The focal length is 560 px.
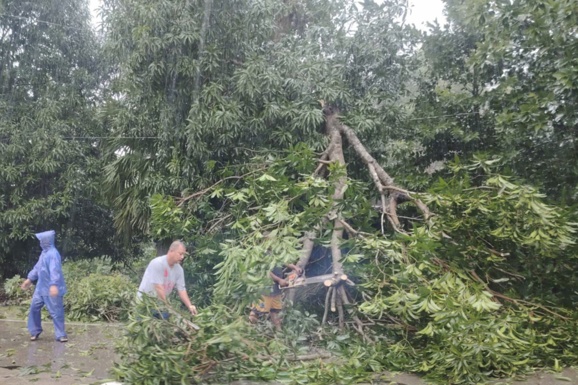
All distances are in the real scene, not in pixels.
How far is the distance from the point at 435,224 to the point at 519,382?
1.98 metres

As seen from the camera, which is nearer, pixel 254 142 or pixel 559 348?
pixel 559 348

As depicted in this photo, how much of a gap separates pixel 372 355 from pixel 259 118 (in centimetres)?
451

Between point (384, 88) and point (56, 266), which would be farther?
point (384, 88)

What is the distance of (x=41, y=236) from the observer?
7699 millimetres

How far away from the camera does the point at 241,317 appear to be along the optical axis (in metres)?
5.28

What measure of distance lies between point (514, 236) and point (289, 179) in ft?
11.1

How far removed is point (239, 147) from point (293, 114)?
1080 mm

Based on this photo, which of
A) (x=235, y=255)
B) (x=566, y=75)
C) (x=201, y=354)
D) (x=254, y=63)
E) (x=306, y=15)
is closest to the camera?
(x=201, y=354)

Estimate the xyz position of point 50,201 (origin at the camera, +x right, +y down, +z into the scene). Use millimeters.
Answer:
(-5028, 195, 11852)

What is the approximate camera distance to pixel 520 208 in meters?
6.30

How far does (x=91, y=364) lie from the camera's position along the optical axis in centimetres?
632

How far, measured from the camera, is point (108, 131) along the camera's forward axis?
13.1 meters

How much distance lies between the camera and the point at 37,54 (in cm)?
1309

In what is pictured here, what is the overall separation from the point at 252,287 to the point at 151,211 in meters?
4.77

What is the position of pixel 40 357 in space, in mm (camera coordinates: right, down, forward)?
(-2939, 1947, 6648)

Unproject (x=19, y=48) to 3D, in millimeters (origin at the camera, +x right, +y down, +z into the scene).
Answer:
(-6350, -3404, 13250)

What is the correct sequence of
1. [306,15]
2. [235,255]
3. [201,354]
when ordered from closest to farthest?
[201,354]
[235,255]
[306,15]

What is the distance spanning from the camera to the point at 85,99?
1330 cm

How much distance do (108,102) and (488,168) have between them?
8280 mm

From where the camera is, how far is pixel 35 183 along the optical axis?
12.3 metres

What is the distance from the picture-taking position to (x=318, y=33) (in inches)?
388
